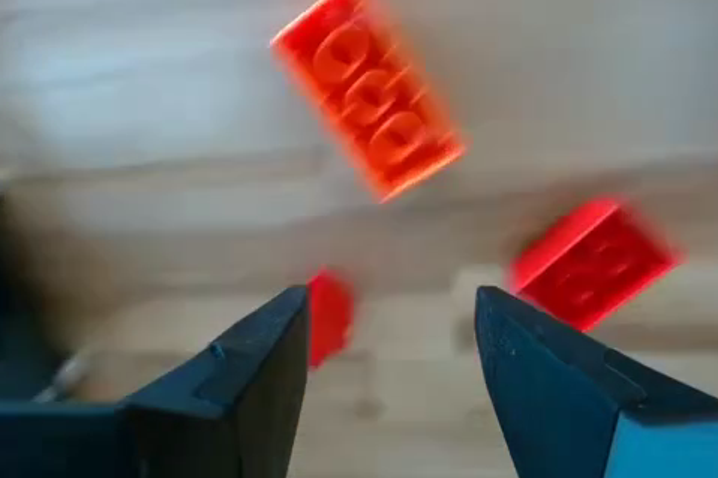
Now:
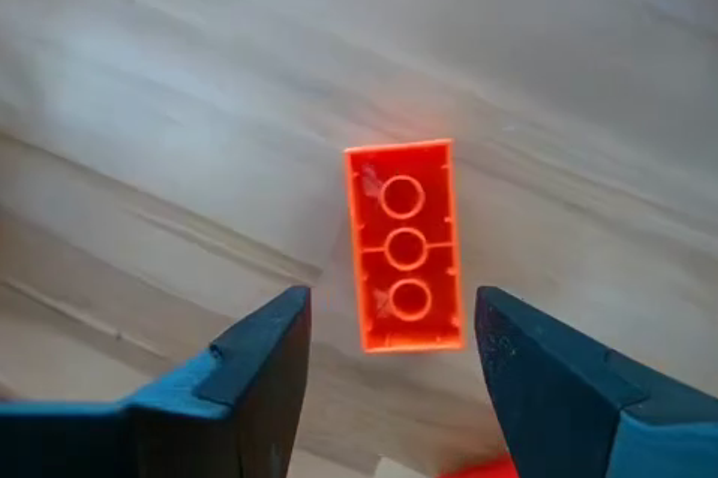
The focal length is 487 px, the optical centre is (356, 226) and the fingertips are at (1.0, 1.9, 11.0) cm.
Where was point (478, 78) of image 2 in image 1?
out of view
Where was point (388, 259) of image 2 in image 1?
[364, 109]
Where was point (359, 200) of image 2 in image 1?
[312, 75]
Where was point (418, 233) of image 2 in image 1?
[378, 71]
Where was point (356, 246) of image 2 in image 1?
[333, 115]
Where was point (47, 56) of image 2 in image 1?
[20, 99]
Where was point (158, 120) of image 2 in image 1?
[139, 97]
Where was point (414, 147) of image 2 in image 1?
[323, 4]
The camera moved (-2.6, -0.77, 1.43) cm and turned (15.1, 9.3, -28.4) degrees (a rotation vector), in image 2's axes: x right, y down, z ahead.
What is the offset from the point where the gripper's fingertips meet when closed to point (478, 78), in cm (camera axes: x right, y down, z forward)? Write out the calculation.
Match in image 1: out of view, so can't triangulate
Estimated depth ≈ 16.3 cm
Right of the camera = (x − centre x) × depth ÷ focal length = (478 − 356) × 16.3 ÷ 487 = 4.1 cm
Down from the camera = (y − centre y) × depth ÷ focal length = (78 − 226) × 16.3 ÷ 487 = -5.0 cm
From the fingertips = (right, down, depth) − fingertips = (4.1, -5.0, 16.3) − (1.0, 1.9, 11.0) = (3.1, -6.9, 5.3) cm
If I closed now, would that point be between the fingertips? no
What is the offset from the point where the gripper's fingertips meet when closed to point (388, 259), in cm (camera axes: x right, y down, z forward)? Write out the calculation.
Match in image 1: (364, 109)
Lens distortion: small
Without the rotation = (364, 109) rotated by (-15.1, -9.3, 28.4) degrees = (311, 233)
Disparity in x = 311 − 388 = -77 px
Pixels from centre = 311 − 356 = -45 px
Depth = (focal length × move right − pixels from centre × move ahead) ÷ disparity = (487 × (-2.6) − (-45) × 1.43) ÷ (-77) = (-1266.2 − (-64.35)) ÷ (-77) = -1201.85 ÷ (-77) = 15.6 cm
Right of the camera = (x − centre x) × depth ÷ focal length = (388 − 356) × 15.6 ÷ 487 = 1.0 cm
Down from the camera = (y − centre y) × depth ÷ focal length = (259 − 226) × 15.6 ÷ 487 = 1.1 cm
From the fingertips = (right, down, depth) − fingertips = (1.0, 1.1, 15.6) − (1.0, 1.9, 11.0) = (0.0, -0.8, 4.6) cm
If I closed now, would that point be between the fingertips? no
